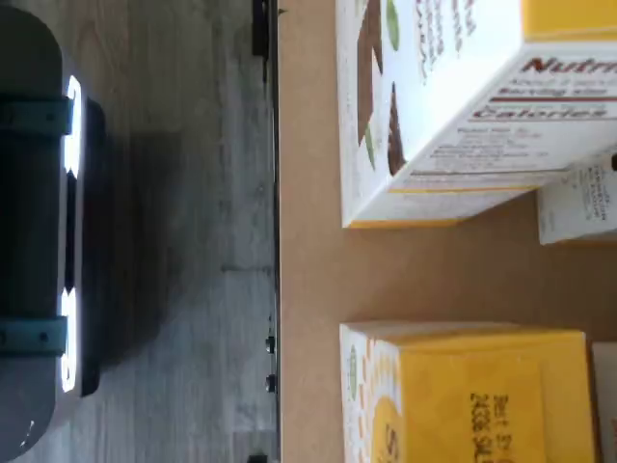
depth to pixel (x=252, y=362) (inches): 38.6
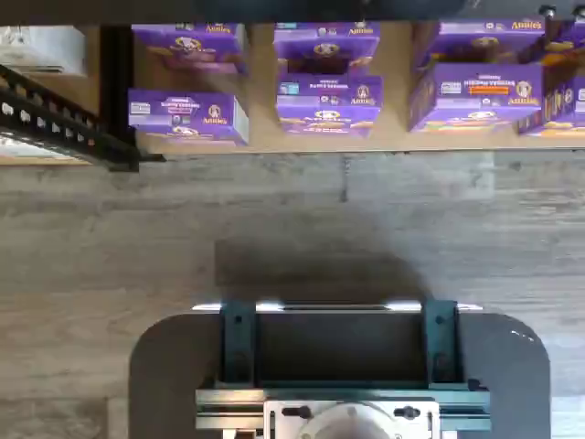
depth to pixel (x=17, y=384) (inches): 40.6
